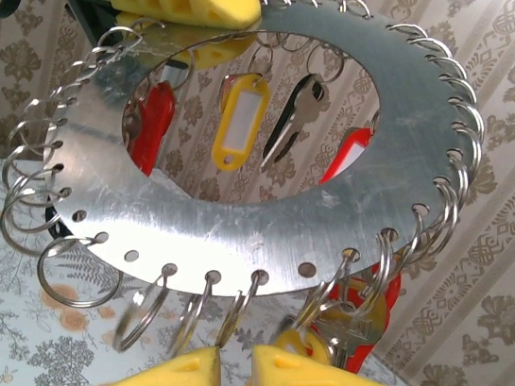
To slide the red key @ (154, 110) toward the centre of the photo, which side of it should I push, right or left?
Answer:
left
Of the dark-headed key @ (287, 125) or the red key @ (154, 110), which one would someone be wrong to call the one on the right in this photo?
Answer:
the red key
